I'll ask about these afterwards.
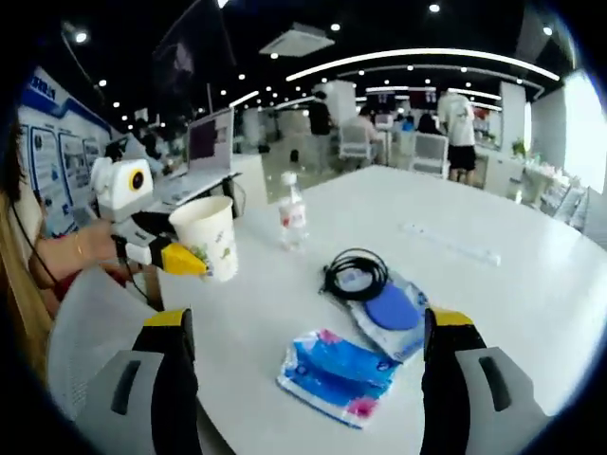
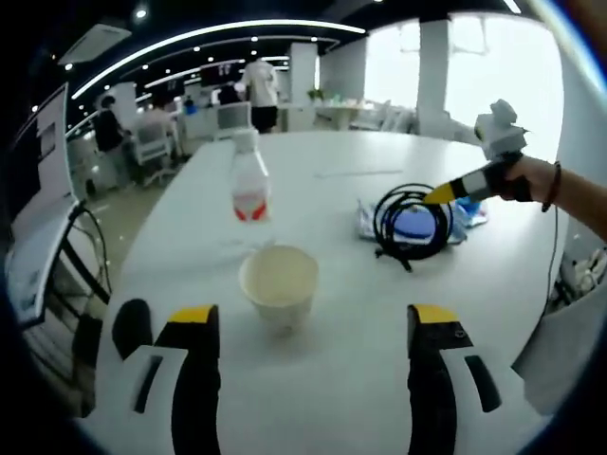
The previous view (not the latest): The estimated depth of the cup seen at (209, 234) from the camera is 16.9 cm.
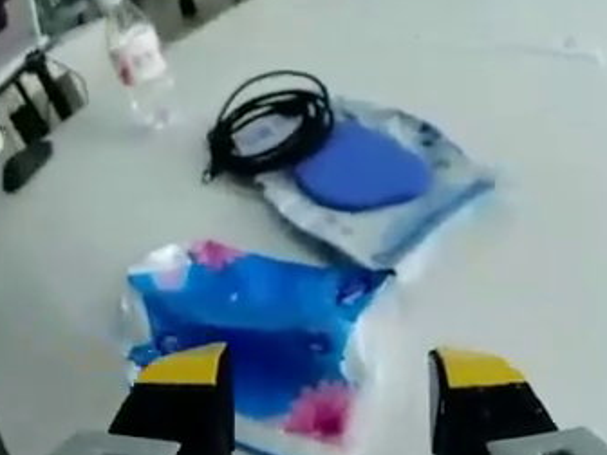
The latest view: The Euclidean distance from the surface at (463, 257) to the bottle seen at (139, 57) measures 35.6 cm.
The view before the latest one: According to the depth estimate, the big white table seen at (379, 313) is 21.5 cm from the camera.
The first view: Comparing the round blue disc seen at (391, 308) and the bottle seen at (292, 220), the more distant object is the bottle.
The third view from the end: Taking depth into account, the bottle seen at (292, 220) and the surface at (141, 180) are 30.5 cm apart.
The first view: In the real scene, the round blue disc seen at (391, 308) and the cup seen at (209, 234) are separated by 27.6 cm, point to point.
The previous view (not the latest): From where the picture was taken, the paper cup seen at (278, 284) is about 18.6 cm away.
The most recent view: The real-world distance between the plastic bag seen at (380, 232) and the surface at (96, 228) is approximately 24.7 cm.
